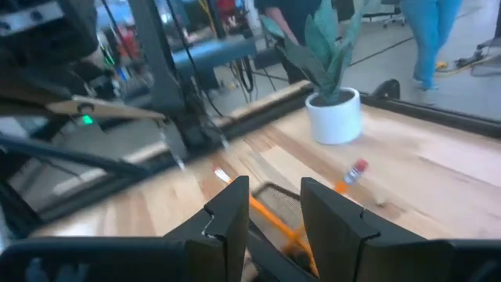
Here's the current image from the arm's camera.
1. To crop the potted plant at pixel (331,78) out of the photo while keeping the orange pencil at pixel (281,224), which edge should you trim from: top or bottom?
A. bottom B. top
B.
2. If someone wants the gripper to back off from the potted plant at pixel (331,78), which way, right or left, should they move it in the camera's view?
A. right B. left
B.
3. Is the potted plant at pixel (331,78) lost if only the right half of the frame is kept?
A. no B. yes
A.
